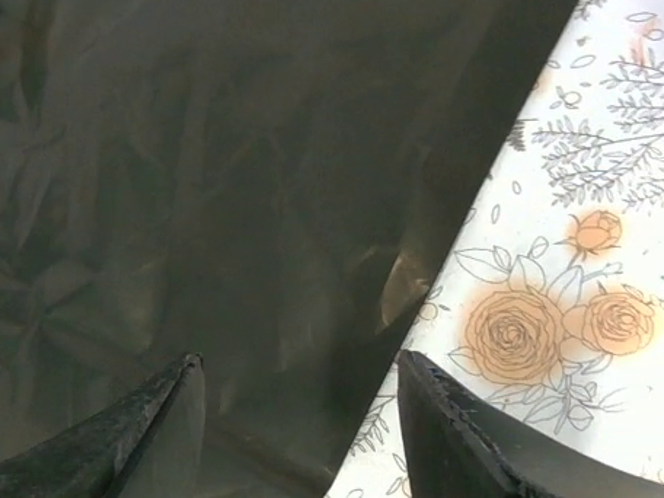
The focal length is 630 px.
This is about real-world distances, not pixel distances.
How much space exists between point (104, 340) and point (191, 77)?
5.85 inches

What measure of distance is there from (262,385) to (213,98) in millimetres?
155

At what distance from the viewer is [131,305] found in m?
0.319

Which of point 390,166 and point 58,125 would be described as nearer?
point 390,166

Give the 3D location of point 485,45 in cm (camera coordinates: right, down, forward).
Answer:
(7.2, -9.5, 30.5)

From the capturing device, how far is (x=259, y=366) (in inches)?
11.44

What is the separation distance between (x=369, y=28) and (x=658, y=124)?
141 millimetres

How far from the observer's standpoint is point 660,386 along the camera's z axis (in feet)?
0.814

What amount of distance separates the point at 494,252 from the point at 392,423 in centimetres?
8.7

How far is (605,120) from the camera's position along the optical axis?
287 millimetres

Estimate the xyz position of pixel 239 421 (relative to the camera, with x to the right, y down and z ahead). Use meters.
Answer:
(-0.043, 0.080, 0.286)

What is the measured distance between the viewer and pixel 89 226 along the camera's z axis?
339 mm

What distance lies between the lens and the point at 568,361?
0.260 metres

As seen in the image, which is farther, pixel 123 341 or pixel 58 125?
pixel 58 125

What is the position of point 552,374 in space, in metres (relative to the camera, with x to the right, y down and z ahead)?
(0.090, 0.052, 0.260)

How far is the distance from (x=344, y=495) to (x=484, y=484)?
204mm

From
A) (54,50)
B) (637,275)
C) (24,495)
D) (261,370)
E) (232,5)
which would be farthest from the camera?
(54,50)

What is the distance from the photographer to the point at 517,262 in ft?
0.912

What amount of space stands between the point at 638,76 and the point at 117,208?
262 millimetres

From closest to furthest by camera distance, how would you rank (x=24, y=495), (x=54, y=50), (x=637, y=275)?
(x=24, y=495), (x=637, y=275), (x=54, y=50)

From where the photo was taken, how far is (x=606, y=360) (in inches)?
10.09

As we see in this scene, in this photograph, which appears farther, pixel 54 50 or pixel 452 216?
pixel 54 50

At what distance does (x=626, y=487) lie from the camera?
0.073m
